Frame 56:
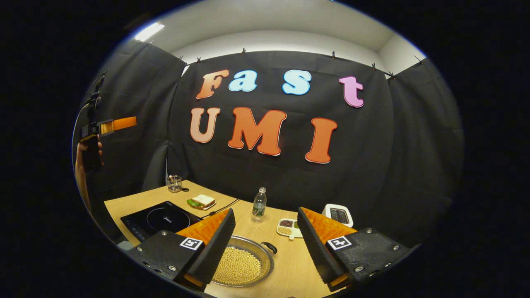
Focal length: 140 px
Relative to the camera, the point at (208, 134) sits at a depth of 90.2 cm.
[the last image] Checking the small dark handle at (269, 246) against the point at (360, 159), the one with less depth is the small dark handle at (269, 246).
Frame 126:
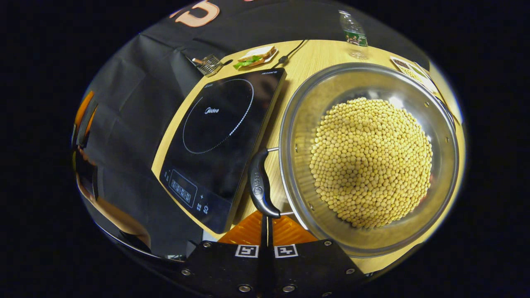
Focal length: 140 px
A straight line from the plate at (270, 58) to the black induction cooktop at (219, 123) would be 31.2 cm long.
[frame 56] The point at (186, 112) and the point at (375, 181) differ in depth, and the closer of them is the point at (375, 181).
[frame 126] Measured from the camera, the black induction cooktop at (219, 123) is 21.0 cm away.
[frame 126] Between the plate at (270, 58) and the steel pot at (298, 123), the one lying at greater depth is the plate.
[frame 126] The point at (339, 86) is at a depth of 16.0 cm.
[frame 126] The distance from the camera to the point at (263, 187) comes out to 11.9 cm.
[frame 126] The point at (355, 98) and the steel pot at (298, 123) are 12.4 cm apart.
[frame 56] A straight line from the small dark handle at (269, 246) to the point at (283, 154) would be 58.0 cm long.
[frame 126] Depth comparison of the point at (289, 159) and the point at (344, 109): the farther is the point at (344, 109).
